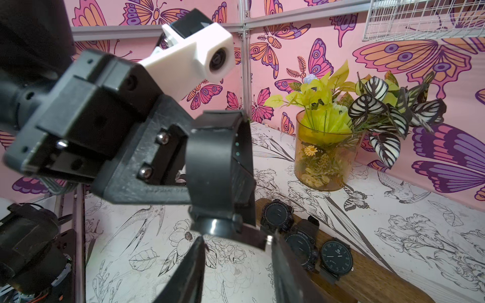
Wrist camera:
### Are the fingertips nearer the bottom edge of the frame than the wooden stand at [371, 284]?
No.

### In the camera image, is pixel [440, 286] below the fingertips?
Yes.

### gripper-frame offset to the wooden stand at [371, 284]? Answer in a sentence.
Move 16.6 centimetres right, 15.0 centimetres down and 5.9 centimetres forward.

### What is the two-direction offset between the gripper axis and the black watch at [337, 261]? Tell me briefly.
Approximately 13.5 centimetres right and 14.5 centimetres down.

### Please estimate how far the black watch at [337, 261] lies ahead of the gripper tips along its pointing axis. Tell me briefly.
Around 8.3 centimetres to go.

